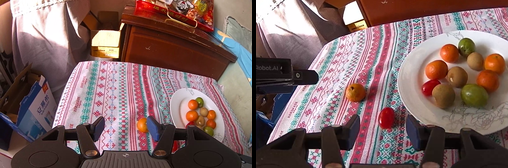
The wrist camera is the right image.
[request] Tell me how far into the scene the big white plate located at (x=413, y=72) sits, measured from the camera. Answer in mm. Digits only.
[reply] 249
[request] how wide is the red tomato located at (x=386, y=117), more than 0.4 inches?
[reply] yes
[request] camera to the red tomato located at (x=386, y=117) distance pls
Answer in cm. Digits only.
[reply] 20
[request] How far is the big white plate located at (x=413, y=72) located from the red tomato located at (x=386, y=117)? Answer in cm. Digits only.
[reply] 9
